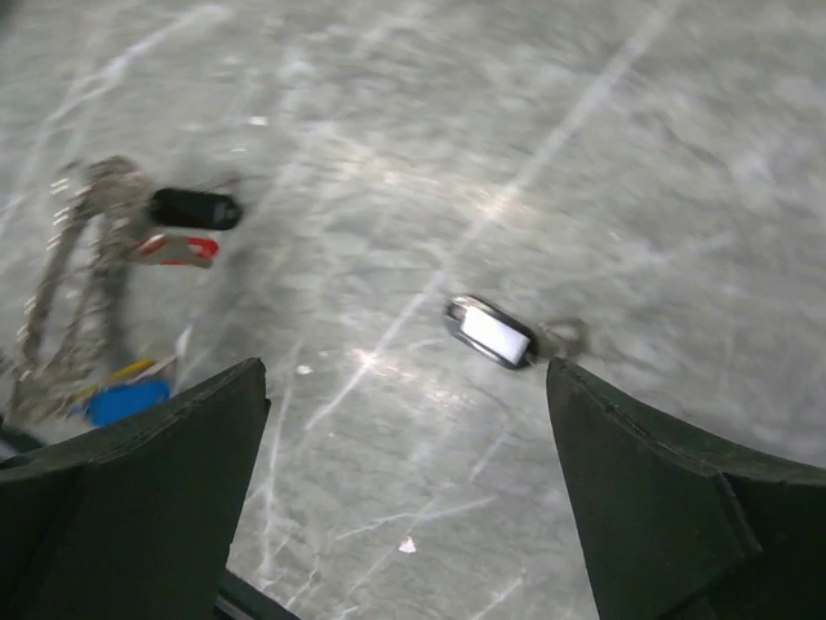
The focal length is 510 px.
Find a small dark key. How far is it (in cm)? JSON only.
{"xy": [173, 207], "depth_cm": 25.9}
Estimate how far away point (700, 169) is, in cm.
20.9
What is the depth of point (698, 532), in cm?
6.7
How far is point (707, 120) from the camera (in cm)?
20.8
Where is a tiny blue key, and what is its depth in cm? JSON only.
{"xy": [121, 401], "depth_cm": 28.0}
